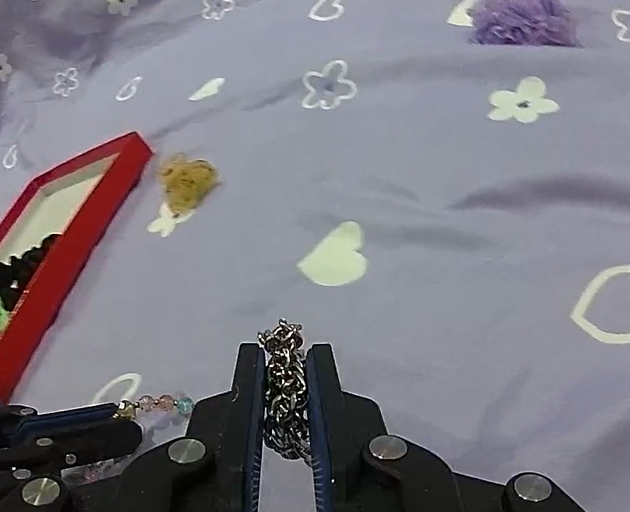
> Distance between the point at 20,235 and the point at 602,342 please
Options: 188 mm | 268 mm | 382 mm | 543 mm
543 mm
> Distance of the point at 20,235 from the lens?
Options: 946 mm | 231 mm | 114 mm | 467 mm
467 mm
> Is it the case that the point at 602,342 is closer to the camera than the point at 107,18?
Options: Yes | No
Yes
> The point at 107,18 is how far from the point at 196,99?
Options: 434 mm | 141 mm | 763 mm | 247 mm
247 mm
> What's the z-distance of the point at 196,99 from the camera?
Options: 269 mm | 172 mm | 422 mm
422 mm
